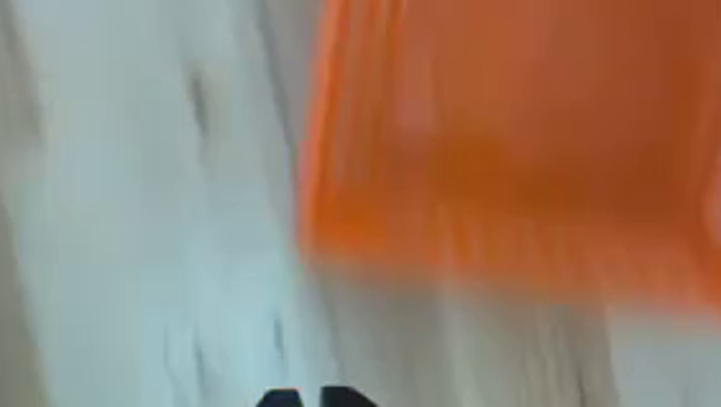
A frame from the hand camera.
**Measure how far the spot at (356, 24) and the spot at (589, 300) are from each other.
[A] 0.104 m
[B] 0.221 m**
A

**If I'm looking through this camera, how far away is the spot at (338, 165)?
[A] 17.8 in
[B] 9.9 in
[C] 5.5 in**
B

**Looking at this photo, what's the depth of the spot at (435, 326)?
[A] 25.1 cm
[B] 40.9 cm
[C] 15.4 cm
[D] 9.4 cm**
A

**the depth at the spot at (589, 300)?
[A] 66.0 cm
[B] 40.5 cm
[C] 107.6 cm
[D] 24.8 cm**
D

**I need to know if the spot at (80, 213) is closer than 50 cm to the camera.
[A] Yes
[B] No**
A

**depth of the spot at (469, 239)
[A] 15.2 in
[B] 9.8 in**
B

